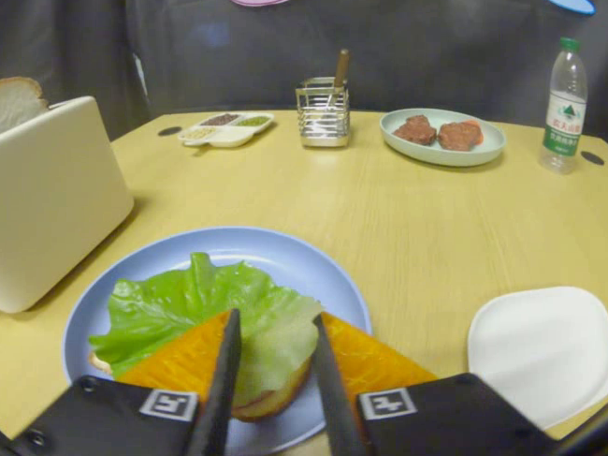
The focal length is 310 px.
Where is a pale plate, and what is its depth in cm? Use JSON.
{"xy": [302, 270], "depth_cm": 22.3}
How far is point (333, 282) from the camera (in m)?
0.199
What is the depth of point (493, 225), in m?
0.263
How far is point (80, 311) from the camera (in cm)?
17.3
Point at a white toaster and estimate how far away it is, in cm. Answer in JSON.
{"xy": [24, 199], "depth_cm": 19.7}
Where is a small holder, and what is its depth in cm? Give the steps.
Position in the image: (324, 98)
Edges: (297, 111), (349, 111)
Size in the image = 349 - 297 = 52 px
Real size ≈ 8.2 cm
Depth = focal length × real size / size in the image = 310 × 8.2 / 52 = 48.9 cm
